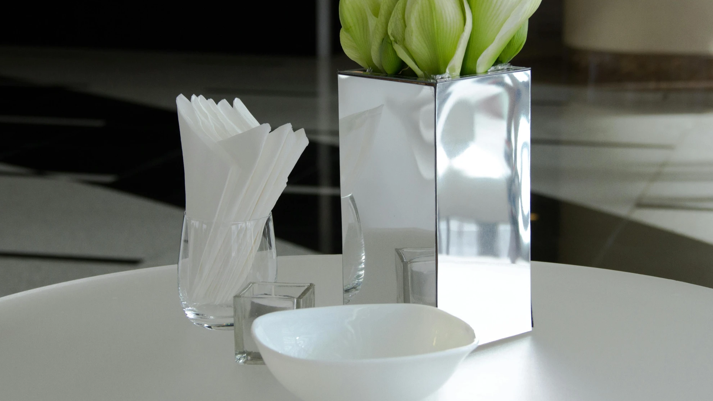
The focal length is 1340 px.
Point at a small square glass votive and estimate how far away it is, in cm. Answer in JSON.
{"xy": [263, 305], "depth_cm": 97.5}
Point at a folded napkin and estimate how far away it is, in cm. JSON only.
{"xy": [229, 187], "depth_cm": 99.8}
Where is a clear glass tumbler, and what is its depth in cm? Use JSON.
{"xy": [222, 266], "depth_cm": 101.6}
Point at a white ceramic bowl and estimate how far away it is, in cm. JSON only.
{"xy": [362, 354], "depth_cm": 93.8}
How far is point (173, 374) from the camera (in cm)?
97.5
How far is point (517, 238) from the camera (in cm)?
102.1
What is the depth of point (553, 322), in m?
1.068
